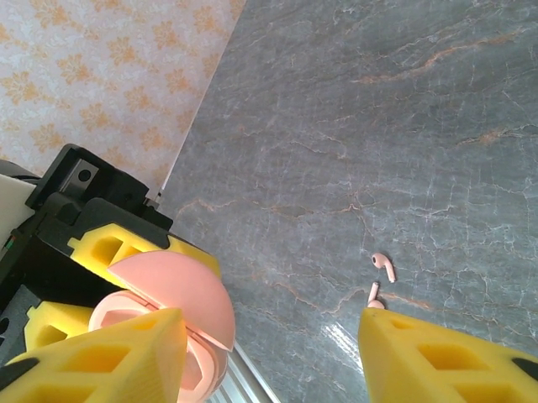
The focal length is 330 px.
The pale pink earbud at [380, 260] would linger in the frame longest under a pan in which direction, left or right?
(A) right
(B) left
(A)
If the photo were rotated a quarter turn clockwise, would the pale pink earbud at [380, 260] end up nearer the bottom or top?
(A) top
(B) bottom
(B)
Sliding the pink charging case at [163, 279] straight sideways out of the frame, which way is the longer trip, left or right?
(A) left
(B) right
(B)
